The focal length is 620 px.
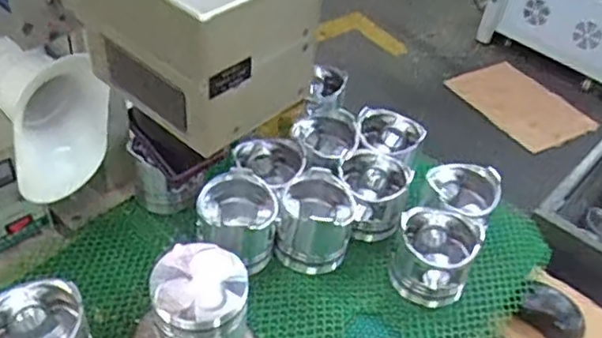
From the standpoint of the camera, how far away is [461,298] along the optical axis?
751mm

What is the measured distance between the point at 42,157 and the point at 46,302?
158mm

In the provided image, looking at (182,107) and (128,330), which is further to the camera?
(128,330)

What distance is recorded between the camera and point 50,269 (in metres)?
0.71

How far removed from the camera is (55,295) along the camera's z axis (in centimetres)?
61.5

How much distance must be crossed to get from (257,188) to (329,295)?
0.497ft

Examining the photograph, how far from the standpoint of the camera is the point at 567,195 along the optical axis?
1047mm

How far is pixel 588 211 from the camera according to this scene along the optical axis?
1413mm

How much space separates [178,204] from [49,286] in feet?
0.74

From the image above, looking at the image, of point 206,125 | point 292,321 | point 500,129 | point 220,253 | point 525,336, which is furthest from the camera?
point 500,129

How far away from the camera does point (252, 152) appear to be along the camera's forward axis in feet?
2.61

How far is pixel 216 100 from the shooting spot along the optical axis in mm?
349

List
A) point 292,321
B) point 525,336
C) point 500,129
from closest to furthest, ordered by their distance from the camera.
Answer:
point 292,321 → point 525,336 → point 500,129

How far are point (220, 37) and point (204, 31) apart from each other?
10 millimetres

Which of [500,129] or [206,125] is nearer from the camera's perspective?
[206,125]

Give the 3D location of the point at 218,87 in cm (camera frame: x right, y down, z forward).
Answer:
(-4.5, -4.5, 34.2)

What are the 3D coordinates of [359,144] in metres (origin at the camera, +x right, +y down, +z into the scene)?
(0.078, -0.032, 0.828)

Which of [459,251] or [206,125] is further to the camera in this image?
[459,251]

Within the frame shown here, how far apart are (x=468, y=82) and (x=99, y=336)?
238.6cm

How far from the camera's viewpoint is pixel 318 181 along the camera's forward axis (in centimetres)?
76.2

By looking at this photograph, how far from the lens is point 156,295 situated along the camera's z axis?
57.3 cm

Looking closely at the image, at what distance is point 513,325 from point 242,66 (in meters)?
0.58

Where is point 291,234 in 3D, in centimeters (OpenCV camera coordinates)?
(-1.1, 7.6, 72.1)
